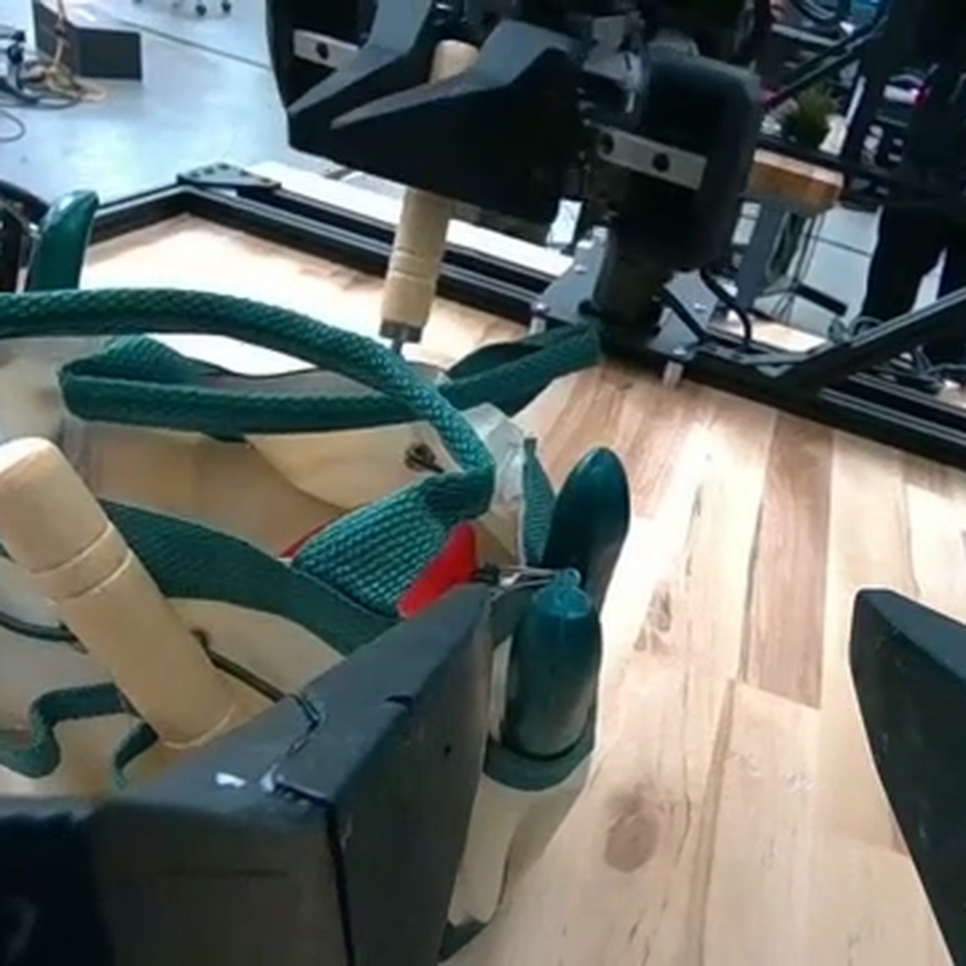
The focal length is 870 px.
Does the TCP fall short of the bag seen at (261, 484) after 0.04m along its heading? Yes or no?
yes
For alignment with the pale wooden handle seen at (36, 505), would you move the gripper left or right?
left
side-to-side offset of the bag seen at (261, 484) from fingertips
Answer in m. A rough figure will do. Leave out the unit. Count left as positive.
0.07
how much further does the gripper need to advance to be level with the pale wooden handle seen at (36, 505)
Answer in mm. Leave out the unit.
22
